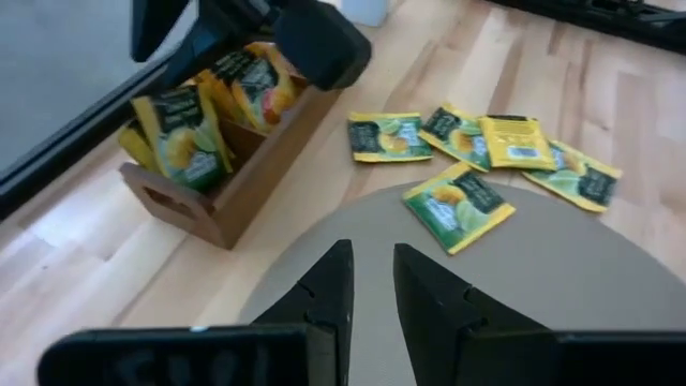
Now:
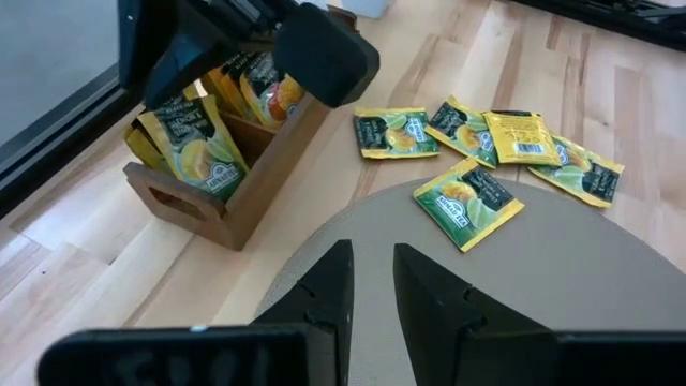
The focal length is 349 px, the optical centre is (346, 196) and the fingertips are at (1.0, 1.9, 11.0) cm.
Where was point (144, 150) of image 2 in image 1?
[138, 150]
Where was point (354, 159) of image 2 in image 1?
[346, 162]
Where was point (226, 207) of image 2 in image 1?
[214, 205]
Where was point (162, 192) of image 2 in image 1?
[155, 191]
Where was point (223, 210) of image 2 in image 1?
[211, 208]
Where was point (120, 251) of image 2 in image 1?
[117, 248]
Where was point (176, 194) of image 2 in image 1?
[166, 192]
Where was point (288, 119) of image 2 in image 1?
[281, 122]
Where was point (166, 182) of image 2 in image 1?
[158, 181]
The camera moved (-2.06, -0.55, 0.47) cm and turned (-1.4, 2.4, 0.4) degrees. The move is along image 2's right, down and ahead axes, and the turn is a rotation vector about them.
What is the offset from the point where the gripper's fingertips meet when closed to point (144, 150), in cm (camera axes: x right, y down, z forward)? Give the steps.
Same point in image 1: (138, 150)
Lens distortion: small
Without the rotation = (138, 150) rotated by (1.4, -2.4, -0.4) degrees = (117, 142)
Shift in x = 117 − 144 = -27 px
Pixels from centre = 117 − 346 = -229 px
Depth = (focal length × move right − pixels from centre × move ahead) / shift = (349 × (-2.06) − (-229) × 0.47) / (-27) = (-718.94 − (-107.63)) / (-27) = -611.31 / (-27) = 22.6 cm
Right of the camera = (x − centre x) × depth / focal length = (144 − 346) × 22.6 / 349 = -13.1 cm
Down from the camera = (y − centre y) × depth / focal length = (150 − 196) × 22.6 / 349 = -3.0 cm
Offset = (right, down, depth) − fingertips = (-13.1, -3.0, 22.6) − (1.0, 1.9, 11.0) = (-14.1, -4.9, 11.6) cm
Between the fingers? no
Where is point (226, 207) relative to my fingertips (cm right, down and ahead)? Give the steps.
Same point in image 1: (214, 205)
Lens distortion: small
Without the rotation = (214, 205) rotated by (1.4, -2.4, -0.4) degrees = (197, 198)
Shift in x = 197 − 226 = -29 px
Pixels from centre = 197 − 346 = -149 px
Depth = (focal length × move right − pixels from centre × move ahead) / shift = (349 × (-2.06) − (-149) × 0.47) / (-29) = (-718.94 − (-70.03)) / (-29) = -648.91 / (-29) = 22.4 cm
Right of the camera = (x − centre x) × depth / focal length = (226 − 346) × 22.4 / 349 = -7.7 cm
Down from the camera = (y − centre y) × depth / focal length = (207 − 196) × 22.4 / 349 = 0.7 cm
Offset = (right, down, depth) − fingertips = (-7.7, 0.7, 22.4) − (1.0, 1.9, 11.0) = (-8.7, -1.2, 11.4) cm
Between the fingers? no
